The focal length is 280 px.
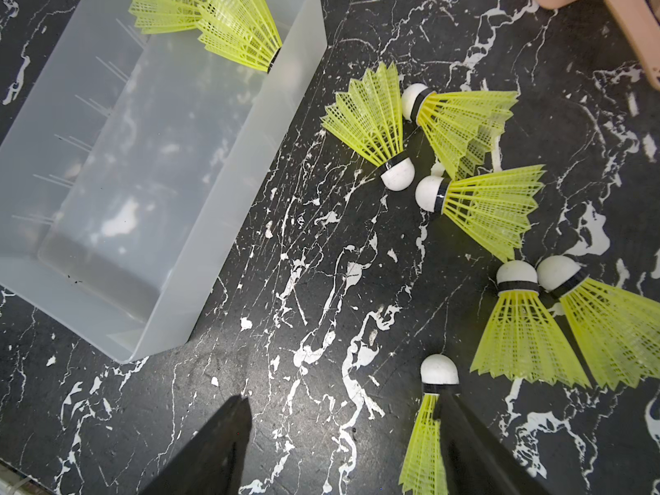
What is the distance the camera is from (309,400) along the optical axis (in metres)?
0.224

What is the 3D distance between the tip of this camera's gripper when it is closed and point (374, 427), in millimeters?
148

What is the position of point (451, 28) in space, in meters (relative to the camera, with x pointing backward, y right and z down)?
(-0.244, 0.109, -0.183)

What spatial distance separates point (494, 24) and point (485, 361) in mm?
264

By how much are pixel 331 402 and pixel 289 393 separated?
35 millimetres

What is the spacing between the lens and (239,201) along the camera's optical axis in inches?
9.01

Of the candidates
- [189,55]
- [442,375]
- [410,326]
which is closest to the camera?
[442,375]

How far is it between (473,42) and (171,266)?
12.78 inches

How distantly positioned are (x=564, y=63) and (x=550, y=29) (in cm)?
3.1

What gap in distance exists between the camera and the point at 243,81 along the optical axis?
0.266 m

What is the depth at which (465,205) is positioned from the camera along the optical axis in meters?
0.192

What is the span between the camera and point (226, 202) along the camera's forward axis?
0.698 feet

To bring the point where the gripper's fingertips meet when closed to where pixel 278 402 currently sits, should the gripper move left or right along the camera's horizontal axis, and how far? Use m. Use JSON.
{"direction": "left", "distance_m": 0.047}

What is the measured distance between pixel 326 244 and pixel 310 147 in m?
0.084

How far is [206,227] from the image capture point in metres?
0.203

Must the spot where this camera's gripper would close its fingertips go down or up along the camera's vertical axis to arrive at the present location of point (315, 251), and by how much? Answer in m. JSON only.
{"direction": "up", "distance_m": 0.048}

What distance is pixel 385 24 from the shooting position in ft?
0.833

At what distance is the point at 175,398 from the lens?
241mm

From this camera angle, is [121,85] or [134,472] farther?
[121,85]

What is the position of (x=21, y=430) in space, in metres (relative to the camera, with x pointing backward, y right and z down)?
(-0.258, -0.274, 0.152)

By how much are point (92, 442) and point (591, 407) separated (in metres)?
0.405

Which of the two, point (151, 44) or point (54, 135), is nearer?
point (54, 135)

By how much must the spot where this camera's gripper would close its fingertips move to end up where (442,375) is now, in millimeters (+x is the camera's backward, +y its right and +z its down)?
(-97, 74, 33)

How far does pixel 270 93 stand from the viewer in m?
0.207

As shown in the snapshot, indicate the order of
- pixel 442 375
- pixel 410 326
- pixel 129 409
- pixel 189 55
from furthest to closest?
pixel 189 55
pixel 129 409
pixel 410 326
pixel 442 375

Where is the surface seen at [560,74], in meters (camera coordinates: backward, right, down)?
(-0.226, 0.196, -0.136)

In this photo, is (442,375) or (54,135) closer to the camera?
(442,375)
